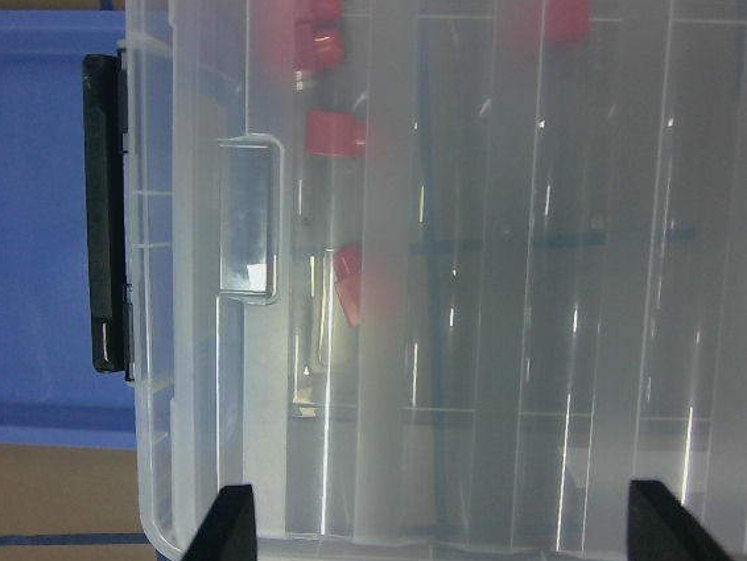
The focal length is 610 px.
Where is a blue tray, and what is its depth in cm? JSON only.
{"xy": [33, 386], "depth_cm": 49.7}
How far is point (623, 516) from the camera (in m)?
0.266
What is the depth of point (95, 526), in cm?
50.9
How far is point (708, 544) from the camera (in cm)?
11.2
